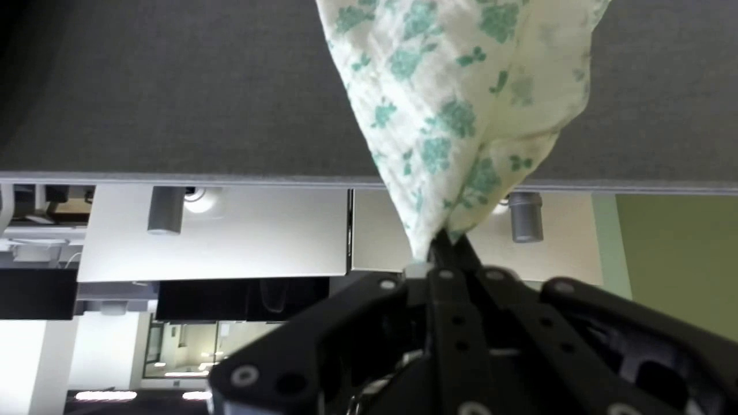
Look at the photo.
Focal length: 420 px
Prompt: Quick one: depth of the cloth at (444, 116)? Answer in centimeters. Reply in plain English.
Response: The cloth at (444, 116) is at a depth of 14.0 centimeters.

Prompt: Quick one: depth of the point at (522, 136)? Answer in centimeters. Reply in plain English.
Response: The point at (522, 136) is at a depth of 14.4 centimeters.

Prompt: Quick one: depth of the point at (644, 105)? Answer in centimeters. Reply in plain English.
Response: The point at (644, 105) is at a depth of 54.4 centimeters.

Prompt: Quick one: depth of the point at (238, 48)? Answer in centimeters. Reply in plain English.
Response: The point at (238, 48) is at a depth of 57.5 centimeters.

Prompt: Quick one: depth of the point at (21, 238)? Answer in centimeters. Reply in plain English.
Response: The point at (21, 238) is at a depth of 312.3 centimeters.

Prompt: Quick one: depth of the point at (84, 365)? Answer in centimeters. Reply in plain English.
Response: The point at (84, 365) is at a depth of 338.3 centimeters.

